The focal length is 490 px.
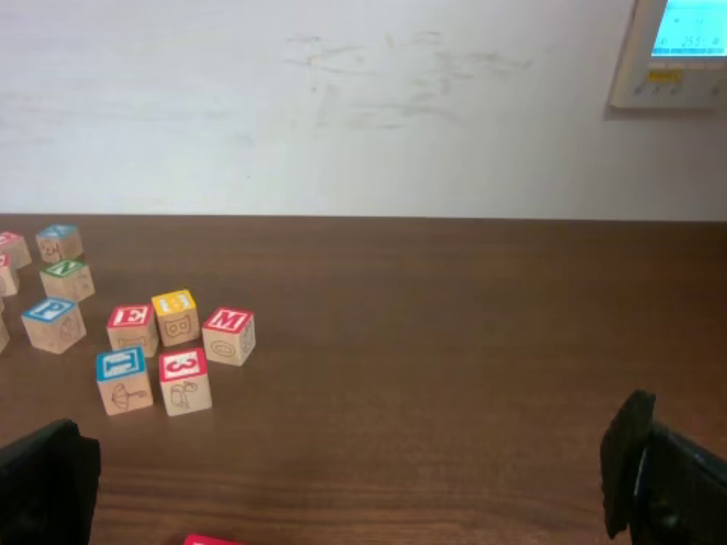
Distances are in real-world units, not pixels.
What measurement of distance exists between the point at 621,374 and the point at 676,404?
1.52 inches

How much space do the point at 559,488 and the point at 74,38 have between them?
2.004 feet

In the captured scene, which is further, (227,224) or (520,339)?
(227,224)

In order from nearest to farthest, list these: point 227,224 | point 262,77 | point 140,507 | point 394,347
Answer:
point 140,507 < point 394,347 < point 262,77 < point 227,224

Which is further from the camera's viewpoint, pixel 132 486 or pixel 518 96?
pixel 518 96

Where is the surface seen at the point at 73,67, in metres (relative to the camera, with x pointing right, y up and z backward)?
(-0.325, 0.230, -0.521)

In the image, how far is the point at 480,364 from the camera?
1.273 ft

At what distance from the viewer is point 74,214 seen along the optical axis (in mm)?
607

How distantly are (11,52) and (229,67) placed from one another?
24.2 cm

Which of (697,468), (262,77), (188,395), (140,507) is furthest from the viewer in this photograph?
(262,77)

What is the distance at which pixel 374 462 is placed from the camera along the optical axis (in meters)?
0.301

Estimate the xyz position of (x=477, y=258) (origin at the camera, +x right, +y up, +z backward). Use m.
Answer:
(0.123, 0.016, -0.547)

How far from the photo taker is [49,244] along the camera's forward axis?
1.576 feet

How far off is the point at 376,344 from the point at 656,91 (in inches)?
17.51

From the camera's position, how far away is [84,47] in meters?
0.512

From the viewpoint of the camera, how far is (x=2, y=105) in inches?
21.04

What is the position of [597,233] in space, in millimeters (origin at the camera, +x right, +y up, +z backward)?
(282, 47, -618)

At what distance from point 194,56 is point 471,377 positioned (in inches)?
17.34

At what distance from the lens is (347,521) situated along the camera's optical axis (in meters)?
0.265

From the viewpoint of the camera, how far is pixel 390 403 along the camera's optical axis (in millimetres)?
346

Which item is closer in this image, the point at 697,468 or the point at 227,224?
the point at 697,468

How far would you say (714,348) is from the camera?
1.383 ft

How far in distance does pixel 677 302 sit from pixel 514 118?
0.259m
